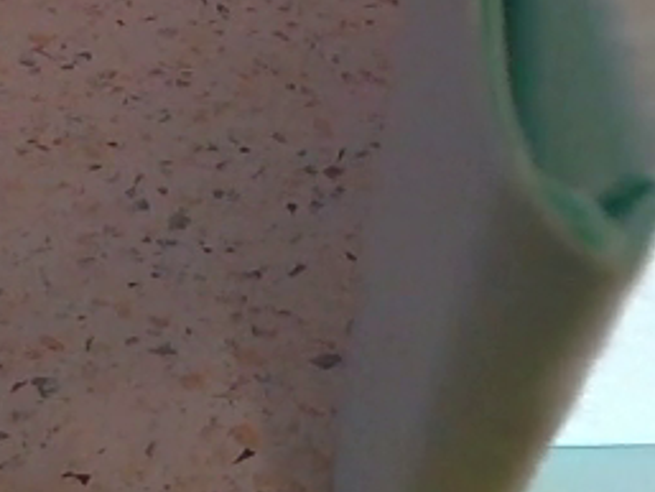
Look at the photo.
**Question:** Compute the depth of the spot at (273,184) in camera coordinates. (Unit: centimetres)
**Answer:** 17.1

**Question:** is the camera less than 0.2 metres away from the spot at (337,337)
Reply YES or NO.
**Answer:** YES.

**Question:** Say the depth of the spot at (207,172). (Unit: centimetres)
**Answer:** 17.1

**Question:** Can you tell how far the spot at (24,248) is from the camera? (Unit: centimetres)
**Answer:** 15.4

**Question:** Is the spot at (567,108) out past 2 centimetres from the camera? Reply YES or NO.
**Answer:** YES.

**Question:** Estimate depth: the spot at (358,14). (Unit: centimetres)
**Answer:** 20.8

